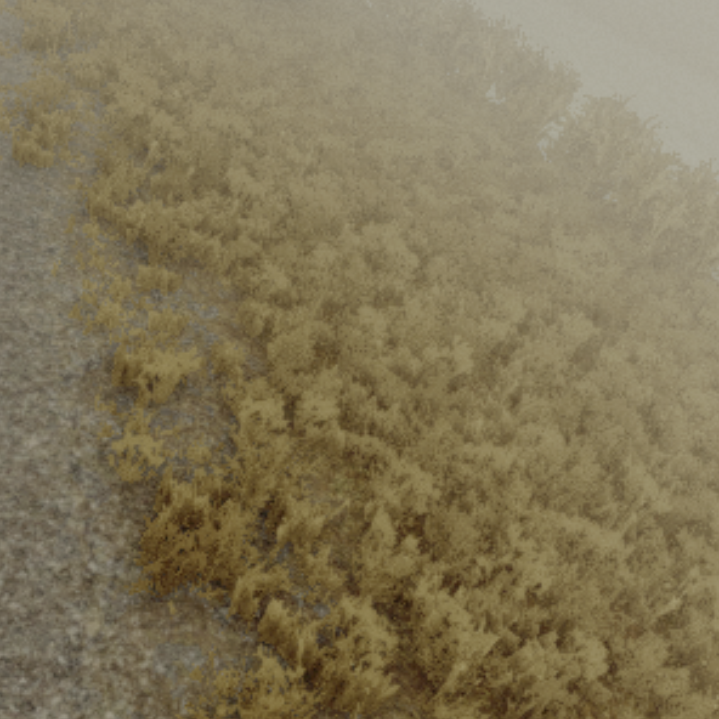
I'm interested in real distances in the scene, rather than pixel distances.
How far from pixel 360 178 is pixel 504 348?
3.82m

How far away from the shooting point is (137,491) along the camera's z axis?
6.14 metres

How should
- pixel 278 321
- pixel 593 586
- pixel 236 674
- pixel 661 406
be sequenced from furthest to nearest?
1. pixel 661 406
2. pixel 278 321
3. pixel 593 586
4. pixel 236 674

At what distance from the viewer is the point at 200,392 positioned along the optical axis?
23.8 ft

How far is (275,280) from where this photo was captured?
876 centimetres

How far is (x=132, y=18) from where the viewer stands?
14803 millimetres

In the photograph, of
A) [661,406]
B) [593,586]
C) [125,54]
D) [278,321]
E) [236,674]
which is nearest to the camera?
[236,674]

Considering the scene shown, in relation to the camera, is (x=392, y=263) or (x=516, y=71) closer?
(x=392, y=263)

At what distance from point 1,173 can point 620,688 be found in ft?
26.8

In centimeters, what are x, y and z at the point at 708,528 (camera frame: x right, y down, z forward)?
(364, 168, 862)

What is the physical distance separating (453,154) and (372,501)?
35.0 ft

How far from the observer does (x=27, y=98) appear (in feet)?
35.1

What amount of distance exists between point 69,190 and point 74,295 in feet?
7.05

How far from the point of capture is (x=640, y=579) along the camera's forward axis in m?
7.32

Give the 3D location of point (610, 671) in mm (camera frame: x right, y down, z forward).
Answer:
(2012, 2417, 6803)

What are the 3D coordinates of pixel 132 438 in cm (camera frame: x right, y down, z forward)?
(-170, 54, 597)

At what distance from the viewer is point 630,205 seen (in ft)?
48.6

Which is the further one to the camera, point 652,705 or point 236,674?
point 652,705

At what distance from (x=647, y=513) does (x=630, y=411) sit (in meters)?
1.36

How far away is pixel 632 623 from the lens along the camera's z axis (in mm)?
7069

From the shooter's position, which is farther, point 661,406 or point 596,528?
point 661,406
